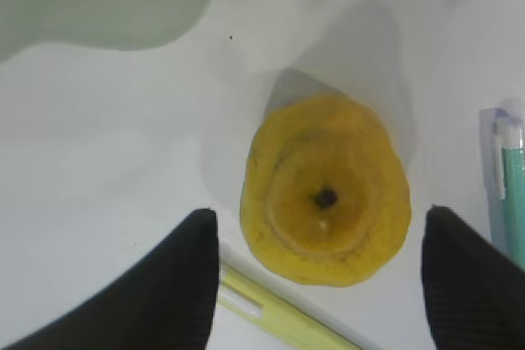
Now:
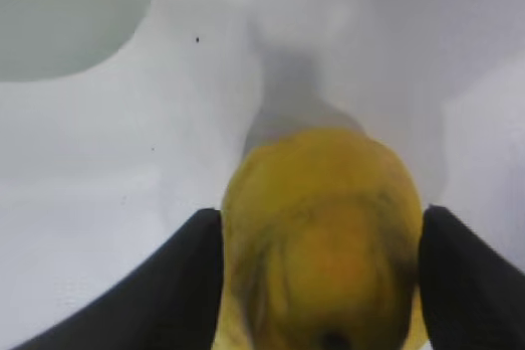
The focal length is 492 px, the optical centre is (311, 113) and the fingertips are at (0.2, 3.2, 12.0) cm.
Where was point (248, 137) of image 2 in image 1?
[265, 106]
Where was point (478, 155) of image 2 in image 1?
[441, 119]
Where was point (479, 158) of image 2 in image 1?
[442, 122]
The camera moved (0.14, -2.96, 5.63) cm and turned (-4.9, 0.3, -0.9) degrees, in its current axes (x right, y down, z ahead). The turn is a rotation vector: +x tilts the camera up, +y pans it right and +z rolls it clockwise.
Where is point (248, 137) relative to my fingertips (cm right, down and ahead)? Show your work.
Match in image 1: (265, 106)
Lens distortion: small
Without the rotation = (265, 106) rotated by (4.9, -0.3, 0.9) degrees = (263, 63)
Disparity in y = 63 - 137 = -74 px
Pixels from centre = 63 - 113 = -50 px
Depth = (focal length × move down - pixels from centre × move ahead) / disparity = (492 × (-2.96) - (-50) × 5.63) / (-74) = (-1456.32 - (-281.5)) / (-74) = -1174.82 / (-74) = 15.9 cm
Right of the camera = (x - centre x) × depth / focal length = (248 - 311) × 15.9 / 492 = -2.0 cm
Down from the camera = (y - centre y) × depth / focal length = (137 - 113) × 15.9 / 492 = 0.8 cm
From the fingertips = (right, down, depth) - fingertips = (-2.0, 0.8, 15.9) - (0.2, 3.2, 12.0) = (-2.2, -2.4, 3.9) cm
Is that point where the fingertips would close? no
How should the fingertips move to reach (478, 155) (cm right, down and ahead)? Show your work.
Match in image 1: (441, 119)
Lens distortion: small
Without the rotation = (441, 119) rotated by (4.9, -0.3, 0.9) degrees = (439, 79)
Disparity in y = 79 - 155 = -76 px
Pixels from centre = 79 - 113 = -34 px
Depth = (focal length × move down - pixels from centre × move ahead) / disparity = (492 × (-2.96) - (-34) × 5.63) / (-76) = (-1456.32 - (-191.42)) / (-76) = -1264.9 / (-76) = 16.6 cm
Right of the camera = (x - centre x) × depth / focal length = (478 - 311) × 16.6 / 492 = 5.6 cm
Down from the camera = (y - centre y) × depth / focal length = (155 - 113) × 16.6 / 492 = 1.4 cm
From the fingertips = (right, down, depth) - fingertips = (5.6, 1.4, 16.6) - (0.2, 3.2, 12.0) = (5.4, -1.8, 4.6) cm
Is that point where the fingertips would close? no
